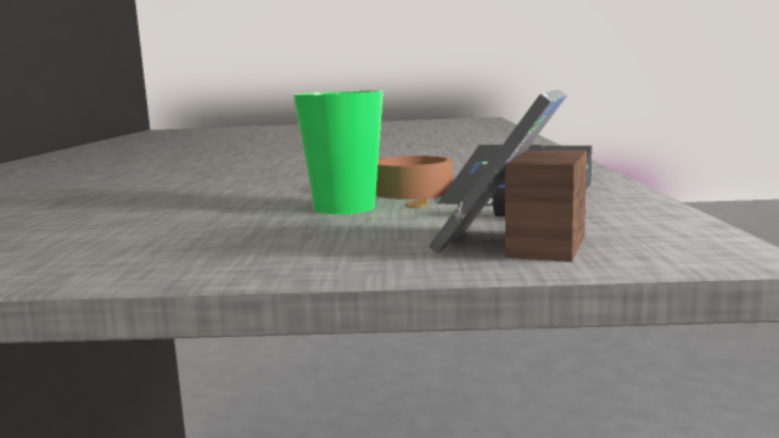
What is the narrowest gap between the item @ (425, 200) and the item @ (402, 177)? Roughly 0.7cm.
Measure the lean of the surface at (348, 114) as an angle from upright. Roughly 7 degrees.
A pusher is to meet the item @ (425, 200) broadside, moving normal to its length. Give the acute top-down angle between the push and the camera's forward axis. Roughly 78 degrees.
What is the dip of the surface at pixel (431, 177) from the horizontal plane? Roughly 89 degrees.
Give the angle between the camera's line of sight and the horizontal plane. Roughly 12 degrees.
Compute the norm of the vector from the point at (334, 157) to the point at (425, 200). Roughly 10.7cm.
